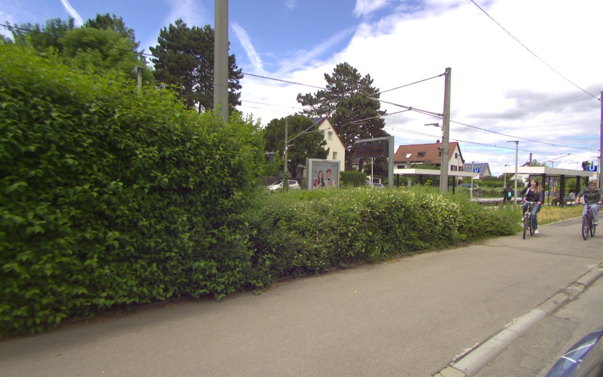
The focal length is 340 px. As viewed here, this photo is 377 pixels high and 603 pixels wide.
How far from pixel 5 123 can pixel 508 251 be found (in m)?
9.13

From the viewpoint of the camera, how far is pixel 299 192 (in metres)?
7.73

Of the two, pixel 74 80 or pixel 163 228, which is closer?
pixel 74 80

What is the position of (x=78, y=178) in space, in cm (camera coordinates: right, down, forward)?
(-222, -9, 339)

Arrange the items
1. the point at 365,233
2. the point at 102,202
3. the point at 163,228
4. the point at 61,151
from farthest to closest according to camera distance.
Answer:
the point at 365,233 → the point at 163,228 → the point at 102,202 → the point at 61,151

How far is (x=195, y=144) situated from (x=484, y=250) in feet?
23.4

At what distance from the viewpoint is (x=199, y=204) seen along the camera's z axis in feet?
14.4

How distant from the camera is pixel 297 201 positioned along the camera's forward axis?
6.41 metres

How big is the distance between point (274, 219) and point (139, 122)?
9.32 ft

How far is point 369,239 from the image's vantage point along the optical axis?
6755mm

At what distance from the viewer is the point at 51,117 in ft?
10.6

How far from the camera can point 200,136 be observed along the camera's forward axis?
418cm

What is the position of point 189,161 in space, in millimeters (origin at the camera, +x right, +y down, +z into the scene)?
(-1385, -326, 4207)

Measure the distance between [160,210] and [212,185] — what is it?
728 millimetres

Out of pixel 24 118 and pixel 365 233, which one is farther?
pixel 365 233

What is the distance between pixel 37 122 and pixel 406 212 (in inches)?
259

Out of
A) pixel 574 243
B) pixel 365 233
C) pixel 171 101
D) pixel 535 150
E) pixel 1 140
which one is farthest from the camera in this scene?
pixel 535 150

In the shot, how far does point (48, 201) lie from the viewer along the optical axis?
328 centimetres

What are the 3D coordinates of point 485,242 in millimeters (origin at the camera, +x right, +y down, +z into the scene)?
(4973, 1410, 9208)

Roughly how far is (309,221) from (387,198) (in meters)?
2.00

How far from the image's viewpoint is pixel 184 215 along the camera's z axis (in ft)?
13.8

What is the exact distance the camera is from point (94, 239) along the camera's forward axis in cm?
359

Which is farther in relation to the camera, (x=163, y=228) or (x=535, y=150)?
(x=535, y=150)
